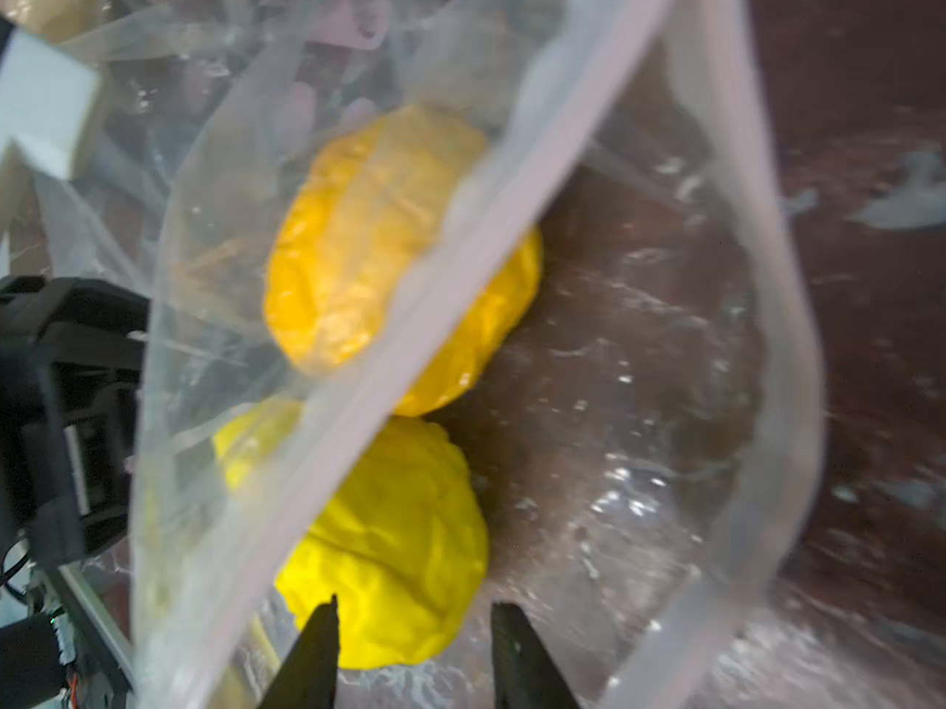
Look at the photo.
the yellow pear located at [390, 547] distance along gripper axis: 1 inch.
